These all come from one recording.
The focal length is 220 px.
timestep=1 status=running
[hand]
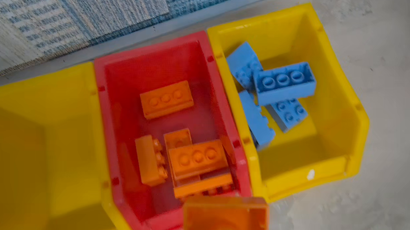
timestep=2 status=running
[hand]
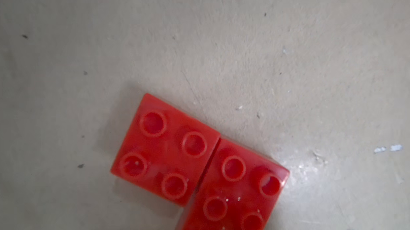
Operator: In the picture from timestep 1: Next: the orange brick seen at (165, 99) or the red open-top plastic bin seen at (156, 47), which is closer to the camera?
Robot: The red open-top plastic bin
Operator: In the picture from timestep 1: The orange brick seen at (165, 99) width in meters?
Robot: 0.034 metres
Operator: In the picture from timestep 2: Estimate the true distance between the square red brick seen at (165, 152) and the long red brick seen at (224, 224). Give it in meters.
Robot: 0.036 metres
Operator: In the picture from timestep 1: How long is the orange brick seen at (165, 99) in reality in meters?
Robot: 0.063 metres
